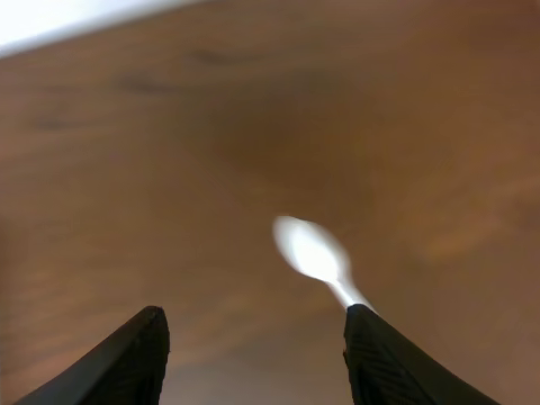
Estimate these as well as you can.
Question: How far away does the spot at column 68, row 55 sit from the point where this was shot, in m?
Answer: Somewhere near 0.354 m.

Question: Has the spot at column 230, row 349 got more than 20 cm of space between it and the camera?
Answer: Yes.

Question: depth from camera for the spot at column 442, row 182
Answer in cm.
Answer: Somewhere near 34.9 cm.

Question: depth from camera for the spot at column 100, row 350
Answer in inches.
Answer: About 2.7 in from the camera.

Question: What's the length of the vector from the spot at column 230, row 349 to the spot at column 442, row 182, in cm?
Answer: That's roughly 24.4 cm.

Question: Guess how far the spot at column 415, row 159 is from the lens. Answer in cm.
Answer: The spot at column 415, row 159 sits about 35.4 cm away.

